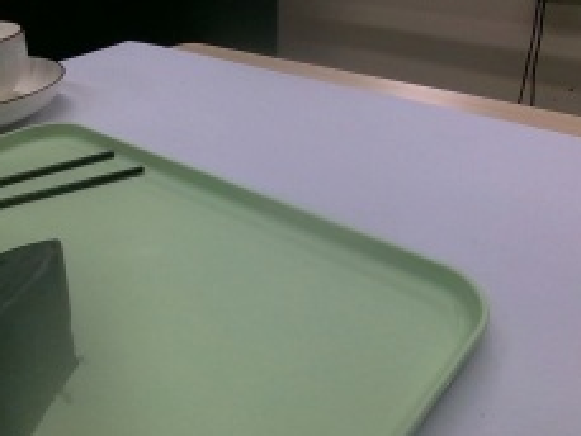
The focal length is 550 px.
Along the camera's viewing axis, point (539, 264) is 11.5 inches out.
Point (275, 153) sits 16.2 inches from the camera.
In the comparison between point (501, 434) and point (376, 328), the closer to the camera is point (501, 434).
